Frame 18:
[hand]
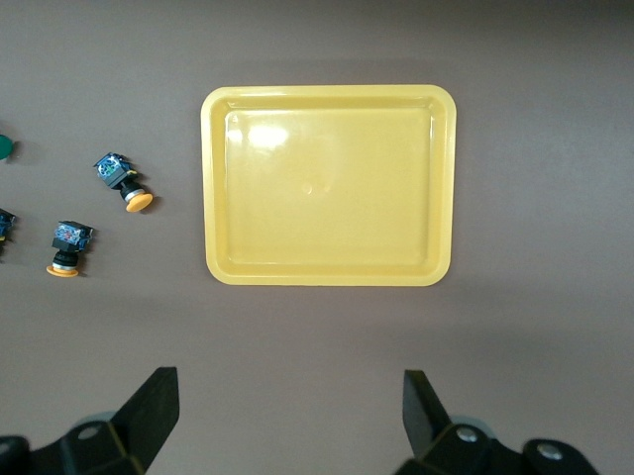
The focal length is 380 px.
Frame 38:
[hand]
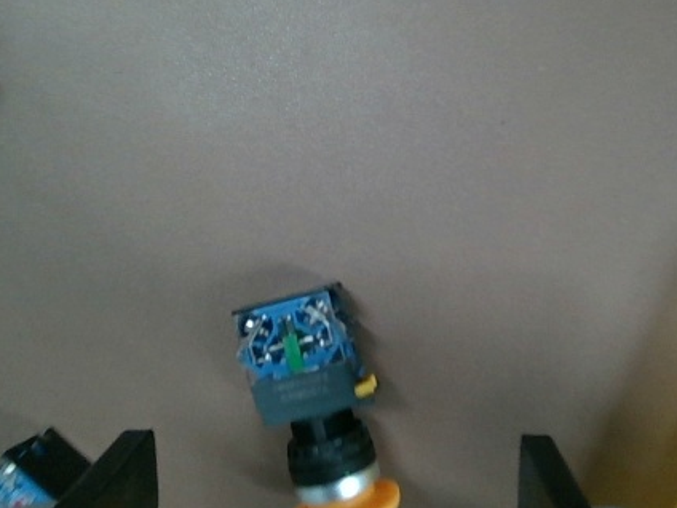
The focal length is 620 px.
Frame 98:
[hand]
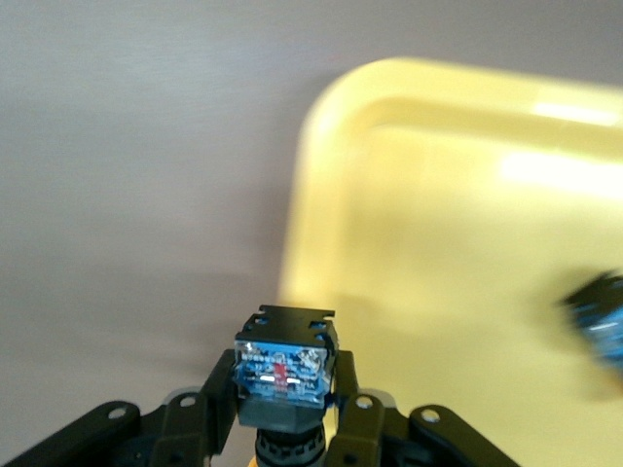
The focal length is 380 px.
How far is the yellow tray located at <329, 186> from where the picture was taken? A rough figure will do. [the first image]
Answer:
The camera is 539 millimeters from the yellow tray located at <329, 186>.
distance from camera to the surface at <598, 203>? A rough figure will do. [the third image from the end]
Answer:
It's 527 millimeters away.
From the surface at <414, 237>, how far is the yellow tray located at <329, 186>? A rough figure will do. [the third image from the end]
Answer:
Estimated: 141 millimeters.
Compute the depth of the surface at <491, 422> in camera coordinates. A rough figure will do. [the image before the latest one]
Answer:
Maybe 222 millimeters.
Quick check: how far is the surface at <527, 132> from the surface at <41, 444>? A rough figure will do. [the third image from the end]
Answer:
Just about 874 millimeters.
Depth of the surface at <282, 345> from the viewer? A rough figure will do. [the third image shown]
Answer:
128 millimeters or so.
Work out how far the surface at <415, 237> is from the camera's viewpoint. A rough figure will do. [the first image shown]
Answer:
545 millimeters from the camera.
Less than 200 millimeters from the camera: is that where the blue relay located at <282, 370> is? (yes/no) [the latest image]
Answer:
Yes
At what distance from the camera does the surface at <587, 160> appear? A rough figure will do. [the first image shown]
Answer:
Maybe 521 millimeters.
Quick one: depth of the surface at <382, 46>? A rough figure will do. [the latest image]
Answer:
It's roughly 177 millimeters from the lens.
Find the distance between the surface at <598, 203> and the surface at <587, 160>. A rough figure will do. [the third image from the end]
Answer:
Roughly 61 millimeters.
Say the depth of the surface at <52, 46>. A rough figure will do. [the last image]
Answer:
Estimated at 180 millimeters.
